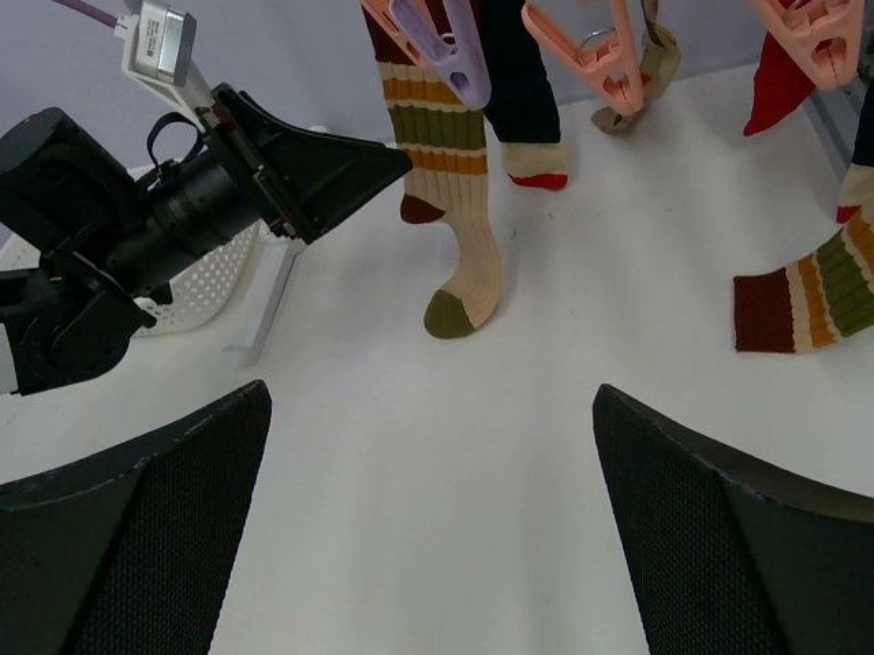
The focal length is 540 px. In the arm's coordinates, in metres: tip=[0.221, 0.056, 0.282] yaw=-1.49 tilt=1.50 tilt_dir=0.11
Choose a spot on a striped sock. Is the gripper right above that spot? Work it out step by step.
Striped sock: pixel (799, 307)
Going straight down, the gripper lands at: (563, 576)
Error right in the image ≈ 0.199 m
Error up in the image ≈ 0.171 m
Image right, in the arm's axes = (cos(yaw), sin(yaw)) = (cos(-1.49), sin(-1.49)) = (0.081, -0.997)
Image up, in the arm's axes = (-sin(yaw), cos(yaw)) = (0.997, 0.081)
Move = error right · image right + error up · image up = 0.199 · (0.081, -0.997) + 0.171 · (0.997, 0.081) = (0.187, -0.185) m
Target = tip + move = (0.221, 0.056) + (0.187, -0.185) = (0.408, -0.129) m
Length of the move = √(0.187² + (-0.185)²) = 0.263 m
Lined up (within 0.02 m)? 0.263 ≥ 0.02, so no
